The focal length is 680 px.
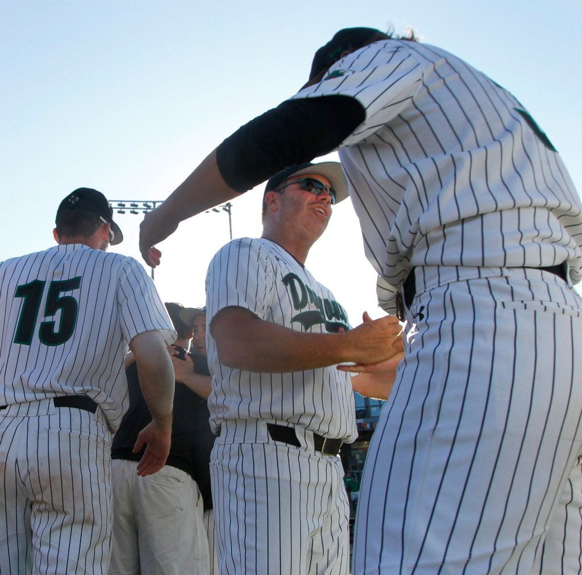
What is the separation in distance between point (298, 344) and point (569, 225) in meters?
1.15

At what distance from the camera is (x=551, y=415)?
139cm

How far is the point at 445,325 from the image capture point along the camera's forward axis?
1.49 metres

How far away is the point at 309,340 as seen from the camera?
2578 mm

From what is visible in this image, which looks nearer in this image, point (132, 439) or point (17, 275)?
point (17, 275)

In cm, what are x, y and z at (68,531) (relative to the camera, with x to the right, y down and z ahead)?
(-99, 108, 302)

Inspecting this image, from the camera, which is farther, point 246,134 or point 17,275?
point 17,275

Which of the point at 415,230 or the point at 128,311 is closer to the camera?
the point at 415,230

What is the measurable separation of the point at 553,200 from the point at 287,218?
1974 millimetres

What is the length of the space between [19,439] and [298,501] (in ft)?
4.40

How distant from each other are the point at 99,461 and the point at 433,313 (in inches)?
87.1

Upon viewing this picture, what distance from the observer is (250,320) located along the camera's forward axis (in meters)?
2.75

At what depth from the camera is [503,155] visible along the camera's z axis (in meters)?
1.65

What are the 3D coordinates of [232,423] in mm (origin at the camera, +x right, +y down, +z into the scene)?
(-244, 567, 2830)

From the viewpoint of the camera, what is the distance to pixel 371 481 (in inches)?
58.7

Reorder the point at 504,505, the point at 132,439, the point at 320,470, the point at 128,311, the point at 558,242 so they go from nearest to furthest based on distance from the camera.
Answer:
the point at 504,505 → the point at 558,242 → the point at 320,470 → the point at 128,311 → the point at 132,439

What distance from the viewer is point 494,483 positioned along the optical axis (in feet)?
4.49

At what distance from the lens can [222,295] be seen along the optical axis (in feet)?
9.37

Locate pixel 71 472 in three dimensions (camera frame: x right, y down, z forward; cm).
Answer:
(-99, 84, 307)

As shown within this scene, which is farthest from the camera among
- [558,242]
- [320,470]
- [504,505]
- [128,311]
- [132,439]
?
[132,439]

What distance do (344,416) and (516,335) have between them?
1.59 m

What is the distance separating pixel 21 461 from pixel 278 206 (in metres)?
1.72

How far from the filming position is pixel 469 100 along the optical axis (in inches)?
67.5
